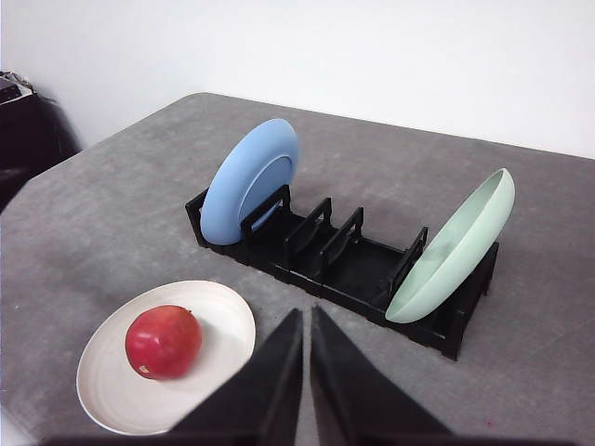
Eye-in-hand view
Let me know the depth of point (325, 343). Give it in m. It's roughly 0.102 metres from the lens.
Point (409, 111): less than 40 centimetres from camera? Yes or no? No
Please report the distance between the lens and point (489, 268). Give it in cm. Close to 47.3 centimetres.
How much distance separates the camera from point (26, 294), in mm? That's 611 millimetres.
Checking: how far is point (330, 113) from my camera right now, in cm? Its depth is about 96.7 centimetres.
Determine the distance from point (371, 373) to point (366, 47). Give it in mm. Close to 836 millimetres.
